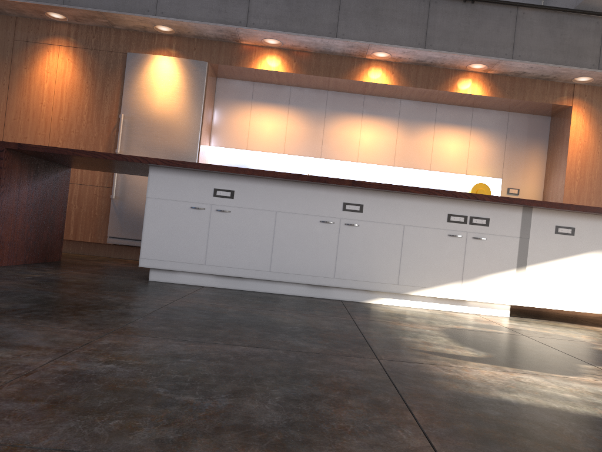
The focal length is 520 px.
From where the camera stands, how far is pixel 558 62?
5.90 m

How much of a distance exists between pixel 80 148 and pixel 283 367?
210 inches

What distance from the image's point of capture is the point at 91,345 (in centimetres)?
187

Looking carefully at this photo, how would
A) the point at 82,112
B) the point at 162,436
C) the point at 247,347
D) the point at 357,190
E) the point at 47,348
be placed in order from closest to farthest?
the point at 162,436 → the point at 47,348 → the point at 247,347 → the point at 357,190 → the point at 82,112

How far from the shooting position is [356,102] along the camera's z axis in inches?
270

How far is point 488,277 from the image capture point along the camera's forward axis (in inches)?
166

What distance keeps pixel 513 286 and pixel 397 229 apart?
1055mm

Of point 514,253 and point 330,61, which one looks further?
point 330,61

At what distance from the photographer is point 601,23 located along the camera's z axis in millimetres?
5925

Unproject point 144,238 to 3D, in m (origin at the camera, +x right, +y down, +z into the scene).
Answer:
(-1.41, 0.01, 4.11)

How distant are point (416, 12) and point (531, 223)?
2967 millimetres

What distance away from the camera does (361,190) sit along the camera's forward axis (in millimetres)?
4183

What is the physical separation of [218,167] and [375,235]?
1.35 metres

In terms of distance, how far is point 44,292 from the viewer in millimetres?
2981

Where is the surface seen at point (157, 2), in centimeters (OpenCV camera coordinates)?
(-182, -258, 573)

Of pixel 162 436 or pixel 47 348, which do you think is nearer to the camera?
pixel 162 436

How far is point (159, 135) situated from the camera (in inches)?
242

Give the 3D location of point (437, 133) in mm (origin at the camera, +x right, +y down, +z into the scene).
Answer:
(1516, -1378, 6897)

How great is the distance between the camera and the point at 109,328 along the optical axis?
7.23 ft

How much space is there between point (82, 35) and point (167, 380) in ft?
19.4

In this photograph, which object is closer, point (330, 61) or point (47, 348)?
point (47, 348)

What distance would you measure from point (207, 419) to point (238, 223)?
116 inches

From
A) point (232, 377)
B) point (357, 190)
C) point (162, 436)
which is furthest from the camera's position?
point (357, 190)
